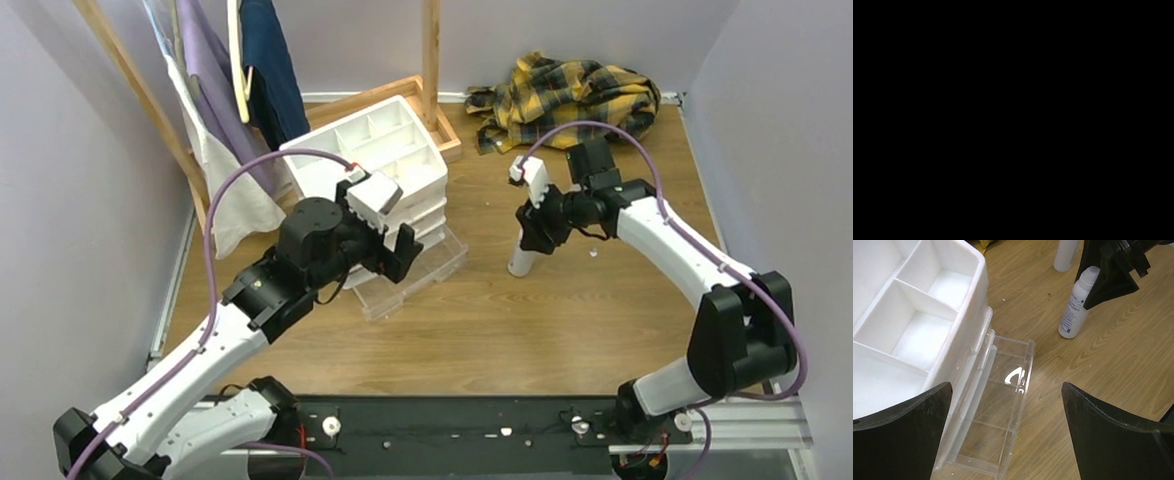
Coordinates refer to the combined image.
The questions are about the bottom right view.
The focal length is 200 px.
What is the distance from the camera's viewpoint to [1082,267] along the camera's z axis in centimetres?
31.0

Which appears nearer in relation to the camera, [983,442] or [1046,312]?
[983,442]

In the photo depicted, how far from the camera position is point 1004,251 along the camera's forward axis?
515 millimetres

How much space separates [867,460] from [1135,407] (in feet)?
1.404

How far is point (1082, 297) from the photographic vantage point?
318 mm

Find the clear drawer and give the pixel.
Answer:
(999, 425)

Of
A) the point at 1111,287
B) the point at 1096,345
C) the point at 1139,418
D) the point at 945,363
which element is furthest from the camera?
the point at 1096,345

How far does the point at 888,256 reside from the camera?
0.222 meters

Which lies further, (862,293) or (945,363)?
(862,293)

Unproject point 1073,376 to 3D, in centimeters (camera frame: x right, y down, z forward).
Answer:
(12.0, 2.9, 39.8)

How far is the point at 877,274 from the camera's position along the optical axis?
0.219 meters

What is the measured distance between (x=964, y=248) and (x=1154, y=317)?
1.511 feet

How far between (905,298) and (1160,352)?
0.487m

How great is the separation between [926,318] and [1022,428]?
248 mm

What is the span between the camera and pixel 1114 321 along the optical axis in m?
0.449

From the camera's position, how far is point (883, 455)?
74 mm

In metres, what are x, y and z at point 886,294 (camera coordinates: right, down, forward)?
(-0.122, -0.065, 0.185)

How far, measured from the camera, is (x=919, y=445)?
0.100 metres
